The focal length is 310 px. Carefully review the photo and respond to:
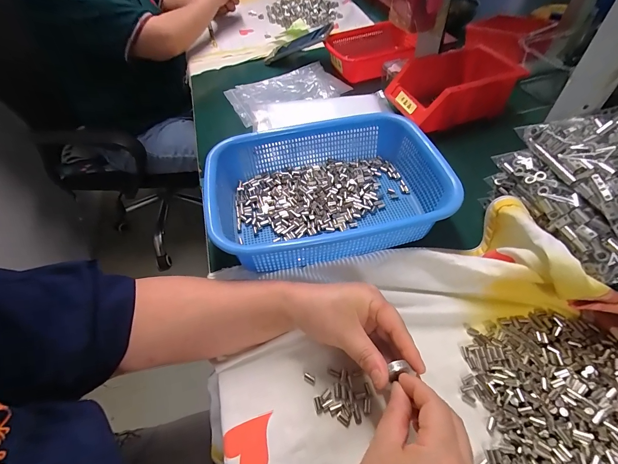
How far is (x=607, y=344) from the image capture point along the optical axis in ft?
0.964

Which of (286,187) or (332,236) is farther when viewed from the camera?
(286,187)

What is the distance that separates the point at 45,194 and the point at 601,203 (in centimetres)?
141.3

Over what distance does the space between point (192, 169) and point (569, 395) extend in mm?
984

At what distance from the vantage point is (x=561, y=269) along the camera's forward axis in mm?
257

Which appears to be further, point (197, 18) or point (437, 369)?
point (197, 18)

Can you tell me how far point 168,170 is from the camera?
96.4 centimetres

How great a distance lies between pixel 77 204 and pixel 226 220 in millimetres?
988

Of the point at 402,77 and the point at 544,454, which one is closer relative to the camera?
the point at 544,454

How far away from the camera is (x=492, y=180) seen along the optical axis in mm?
368

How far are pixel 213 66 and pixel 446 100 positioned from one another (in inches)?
23.14

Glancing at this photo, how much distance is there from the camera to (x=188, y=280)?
1.028 ft

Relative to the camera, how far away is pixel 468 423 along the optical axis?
0.268 m

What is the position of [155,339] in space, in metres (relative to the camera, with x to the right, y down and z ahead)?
(-0.144, 0.100, 0.286)

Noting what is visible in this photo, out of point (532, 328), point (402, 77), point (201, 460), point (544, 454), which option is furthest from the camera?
point (402, 77)

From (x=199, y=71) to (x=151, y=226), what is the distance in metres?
0.904

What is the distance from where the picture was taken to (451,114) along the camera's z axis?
49.9 centimetres

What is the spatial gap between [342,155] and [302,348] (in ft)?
0.952

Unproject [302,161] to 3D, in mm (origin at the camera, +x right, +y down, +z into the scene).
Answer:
(-10, -107, 466)

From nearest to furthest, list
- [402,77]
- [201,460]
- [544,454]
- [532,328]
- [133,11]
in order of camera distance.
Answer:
[544,454] → [532,328] → [201,460] → [402,77] → [133,11]

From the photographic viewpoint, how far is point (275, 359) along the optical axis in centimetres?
30.9

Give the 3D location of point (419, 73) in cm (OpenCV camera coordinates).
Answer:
(19.2, -27.5, 53.1)

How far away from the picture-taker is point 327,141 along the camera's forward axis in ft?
1.475
